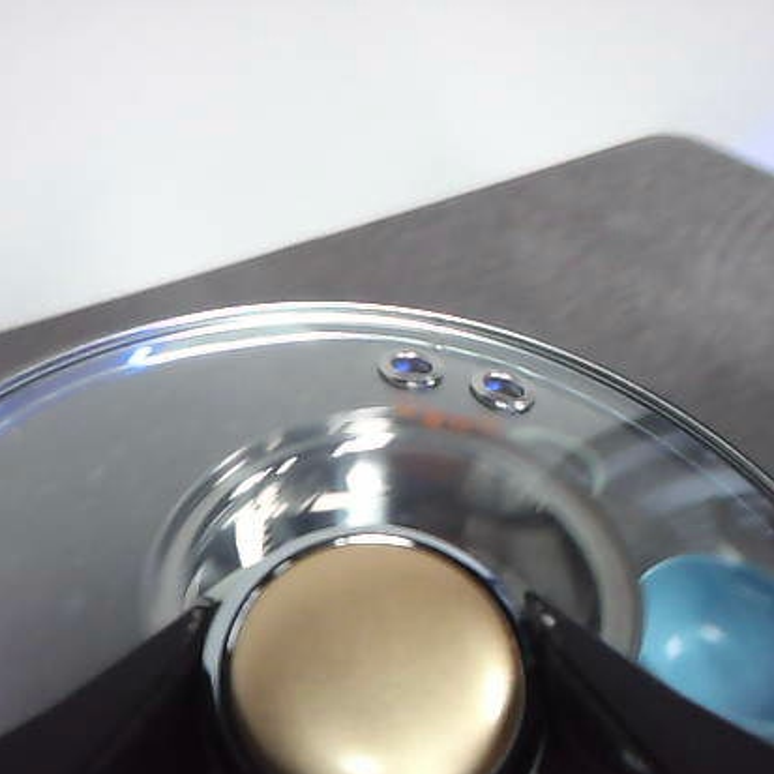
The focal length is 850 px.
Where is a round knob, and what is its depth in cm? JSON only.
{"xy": [375, 683], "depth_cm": 9.8}
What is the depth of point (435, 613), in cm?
10.5
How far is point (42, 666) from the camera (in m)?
0.157
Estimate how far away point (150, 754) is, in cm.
9.5
